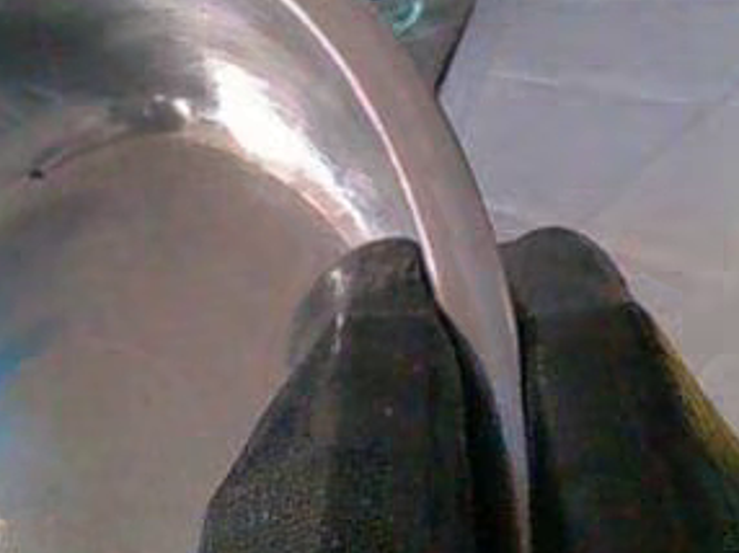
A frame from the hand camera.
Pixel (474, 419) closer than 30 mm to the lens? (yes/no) no
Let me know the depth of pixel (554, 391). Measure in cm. ~7.1 cm
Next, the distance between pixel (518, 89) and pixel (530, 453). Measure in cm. ~51.5 cm
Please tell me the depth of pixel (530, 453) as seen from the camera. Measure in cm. ~7.1 cm
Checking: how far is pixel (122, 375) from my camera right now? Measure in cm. ~15.3 cm
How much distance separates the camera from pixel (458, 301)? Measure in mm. ~80 mm
